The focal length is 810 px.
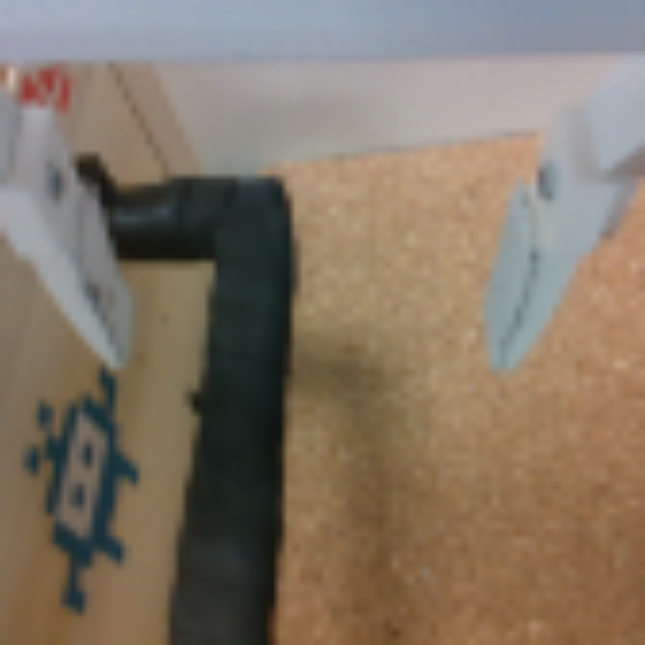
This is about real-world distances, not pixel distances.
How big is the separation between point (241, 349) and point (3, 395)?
7.3 centimetres

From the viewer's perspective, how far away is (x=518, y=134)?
19.26 inches

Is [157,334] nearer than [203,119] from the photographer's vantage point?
Yes

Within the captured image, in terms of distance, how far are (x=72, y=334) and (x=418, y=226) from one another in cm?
23.5

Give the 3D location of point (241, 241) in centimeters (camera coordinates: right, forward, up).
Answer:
(-3.1, 28.2, 2.8)

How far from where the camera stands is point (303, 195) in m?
0.497

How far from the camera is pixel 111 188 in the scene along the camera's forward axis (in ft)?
1.020

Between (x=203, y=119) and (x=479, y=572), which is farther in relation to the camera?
(x=203, y=119)

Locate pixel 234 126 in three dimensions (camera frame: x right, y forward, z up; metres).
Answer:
(-0.062, 0.525, 0.128)

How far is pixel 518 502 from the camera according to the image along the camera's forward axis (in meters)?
0.370

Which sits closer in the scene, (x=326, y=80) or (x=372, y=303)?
(x=372, y=303)

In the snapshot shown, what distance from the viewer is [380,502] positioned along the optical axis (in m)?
0.383

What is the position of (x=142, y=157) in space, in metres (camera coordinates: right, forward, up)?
(-0.091, 0.394, 0.081)

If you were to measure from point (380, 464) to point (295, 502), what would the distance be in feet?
0.147

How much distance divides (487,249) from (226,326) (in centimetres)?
22.5

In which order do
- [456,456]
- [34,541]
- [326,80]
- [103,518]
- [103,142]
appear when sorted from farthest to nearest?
[326,80] → [456,456] → [103,142] → [103,518] → [34,541]

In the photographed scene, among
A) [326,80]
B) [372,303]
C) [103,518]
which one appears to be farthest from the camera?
[326,80]

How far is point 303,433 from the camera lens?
410 millimetres

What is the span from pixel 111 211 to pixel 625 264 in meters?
0.267

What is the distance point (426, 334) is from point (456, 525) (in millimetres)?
105

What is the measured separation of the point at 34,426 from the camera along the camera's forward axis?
26.1cm

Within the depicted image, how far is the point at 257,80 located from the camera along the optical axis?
0.508m

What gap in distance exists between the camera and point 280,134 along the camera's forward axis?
52.5 centimetres
